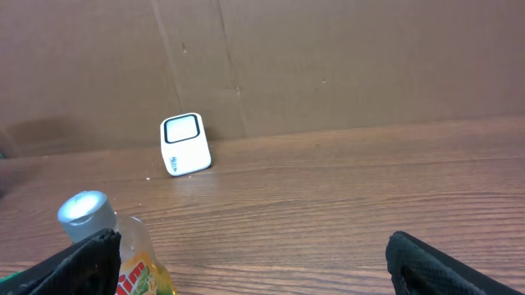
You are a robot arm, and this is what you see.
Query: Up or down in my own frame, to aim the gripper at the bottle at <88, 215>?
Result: Down
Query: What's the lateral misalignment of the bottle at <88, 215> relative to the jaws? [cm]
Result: Left by 11.7cm
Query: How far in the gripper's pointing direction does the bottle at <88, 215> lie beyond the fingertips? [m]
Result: About 0.070m
